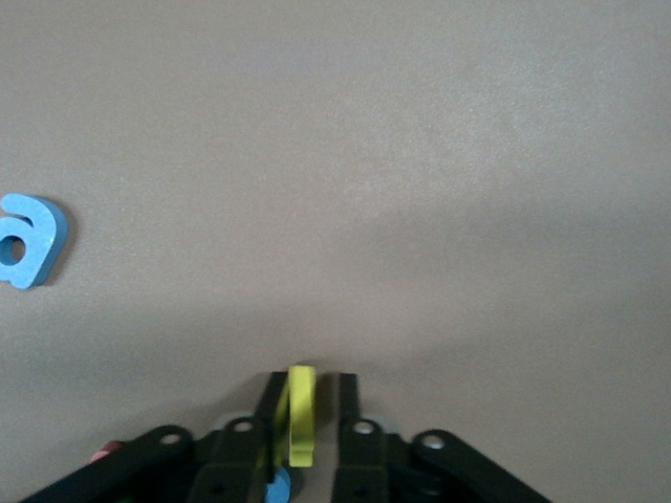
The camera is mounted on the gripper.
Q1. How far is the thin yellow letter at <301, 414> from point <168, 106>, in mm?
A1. 129

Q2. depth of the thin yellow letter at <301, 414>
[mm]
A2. 149

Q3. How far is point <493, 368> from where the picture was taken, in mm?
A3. 174

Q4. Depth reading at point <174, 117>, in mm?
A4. 159

